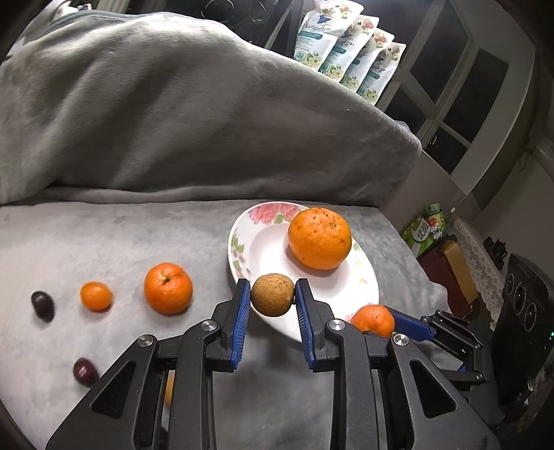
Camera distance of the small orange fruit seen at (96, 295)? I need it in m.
0.117 meters.
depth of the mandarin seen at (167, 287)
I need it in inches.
5.5 inches.
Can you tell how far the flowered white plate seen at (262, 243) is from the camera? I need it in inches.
9.3 inches.
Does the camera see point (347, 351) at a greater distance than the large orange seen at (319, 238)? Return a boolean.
False
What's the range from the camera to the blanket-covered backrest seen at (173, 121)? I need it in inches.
7.0 inches.
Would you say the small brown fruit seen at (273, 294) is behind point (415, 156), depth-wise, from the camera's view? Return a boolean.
False
